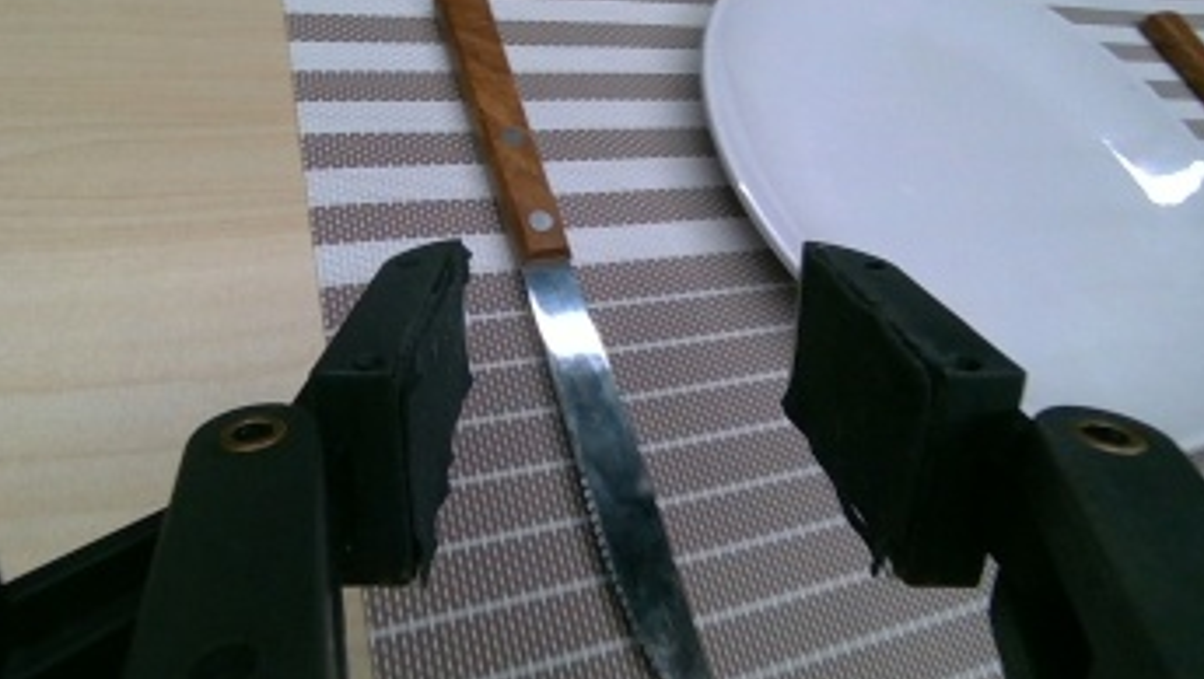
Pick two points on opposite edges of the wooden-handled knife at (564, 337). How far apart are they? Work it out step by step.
Physical span ≈ 1.4 cm
Opposite edges: (543, 344), (596, 327)
Span in pixels = √((596 − 543)² + (344 − 327)²) = 56 px
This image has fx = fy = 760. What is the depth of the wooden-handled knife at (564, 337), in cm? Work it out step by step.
Depth = focal length × physical span / span in pixels = 760 × 1.4 / 56 = 19.0 cm
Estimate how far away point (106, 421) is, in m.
0.15
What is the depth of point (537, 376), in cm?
17.8
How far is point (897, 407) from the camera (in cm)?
7.8
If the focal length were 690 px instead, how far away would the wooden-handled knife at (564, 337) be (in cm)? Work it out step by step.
Depth = focal length × physical span / span in pixels = 690 × 1.4 / 56 = 17.2 cm
